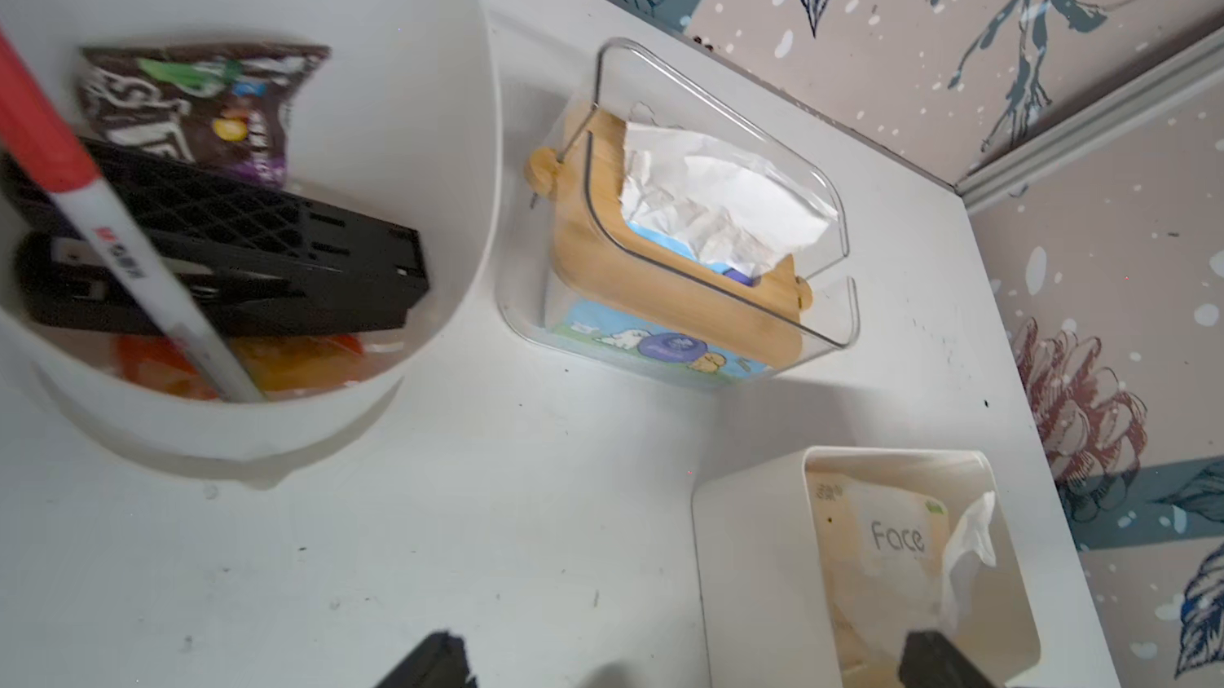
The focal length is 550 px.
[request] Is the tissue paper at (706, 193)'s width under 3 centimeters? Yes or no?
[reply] No.
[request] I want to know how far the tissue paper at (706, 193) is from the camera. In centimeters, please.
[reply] Roughly 29 centimeters from the viewpoint.
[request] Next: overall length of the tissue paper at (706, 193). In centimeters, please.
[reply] Somewhere around 12 centimeters.
